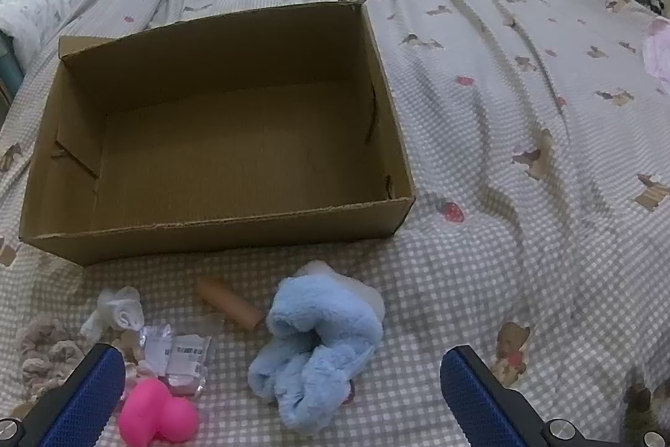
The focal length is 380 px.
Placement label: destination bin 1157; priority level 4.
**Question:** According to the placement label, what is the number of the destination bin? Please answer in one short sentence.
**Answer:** The destination bin number is 1157.

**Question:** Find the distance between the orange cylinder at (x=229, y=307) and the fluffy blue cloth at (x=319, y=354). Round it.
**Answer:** My estimate is 8 centimeters.

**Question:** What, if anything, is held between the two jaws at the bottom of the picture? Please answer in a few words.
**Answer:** Nothing is being held.

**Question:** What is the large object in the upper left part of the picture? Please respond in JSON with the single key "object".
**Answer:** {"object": "cardboard box"}

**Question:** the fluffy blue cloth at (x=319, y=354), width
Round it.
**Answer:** The fluffy blue cloth at (x=319, y=354): about 6 centimeters.

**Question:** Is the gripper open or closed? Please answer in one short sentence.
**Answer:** The gripper is open.

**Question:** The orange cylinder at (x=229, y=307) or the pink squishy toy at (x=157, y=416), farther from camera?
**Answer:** the orange cylinder

